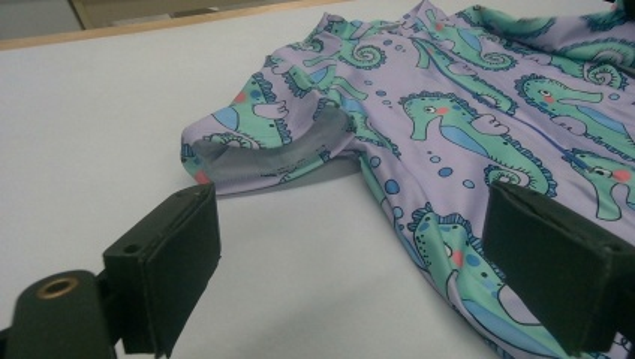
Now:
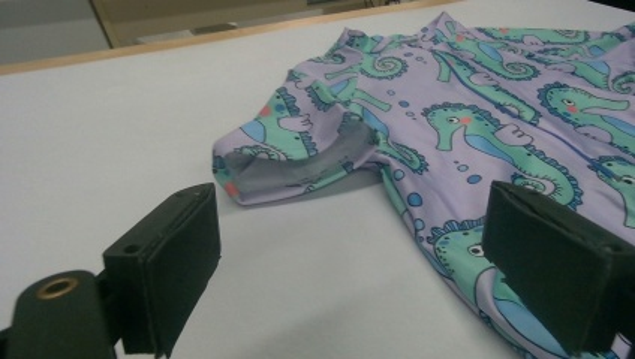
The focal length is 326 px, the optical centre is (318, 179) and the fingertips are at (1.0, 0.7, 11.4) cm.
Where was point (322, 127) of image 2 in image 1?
[297, 114]
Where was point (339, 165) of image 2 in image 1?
[316, 154]
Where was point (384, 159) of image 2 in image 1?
[362, 145]
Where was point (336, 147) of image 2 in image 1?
[312, 135]
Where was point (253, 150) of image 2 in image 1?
[224, 138]
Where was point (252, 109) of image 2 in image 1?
[226, 96]
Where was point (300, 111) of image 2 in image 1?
[276, 97]
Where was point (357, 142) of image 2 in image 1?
[334, 130]
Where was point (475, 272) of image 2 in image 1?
[451, 265]
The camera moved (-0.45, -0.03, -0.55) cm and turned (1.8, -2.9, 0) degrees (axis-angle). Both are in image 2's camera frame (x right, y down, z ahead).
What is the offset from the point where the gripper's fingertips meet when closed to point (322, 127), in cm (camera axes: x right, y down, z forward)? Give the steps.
Same point in image 1: (297, 114)
Lens distortion: small
Without the rotation = (297, 114) rotated by (-1.8, 2.9, 0) degrees = (314, 125)
Shift in x = 314 - 322 = -8 px, too small to triangulate
Depth ≈ 20.1 cm
Right of the camera = (x - centre x) * depth / focal length = (322 - 318) * 20.1 / 326 = 0.2 cm
Down from the camera = (y - centre y) * depth / focal length = (127 - 179) * 20.1 / 326 = -3.2 cm
Offset = (right, down, depth) - fingertips = (0.2, -3.2, 20.1) - (1.0, 0.7, 11.4) = (-0.8, -3.9, 8.7) cm
Between the fingers? no
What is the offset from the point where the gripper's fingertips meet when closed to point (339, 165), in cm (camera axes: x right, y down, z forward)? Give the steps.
Same point in image 1: (316, 154)
Lens distortion: small
Without the rotation = (316, 154) rotated by (-1.8, 2.9, 0) degrees = (332, 164)
Shift in x = 332 - 339 = -7 px, too small to triangulate
Depth ≈ 19.7 cm
Right of the camera = (x - centre x) * depth / focal length = (339 - 318) * 19.7 / 326 = 1.3 cm
Down from the camera = (y - centre y) * depth / focal length = (165 - 179) * 19.7 / 326 = -0.8 cm
Offset = (right, down, depth) - fingertips = (1.3, -0.8, 19.7) - (1.0, 0.7, 11.4) = (0.3, -1.5, 8.3) cm
Between the fingers? no
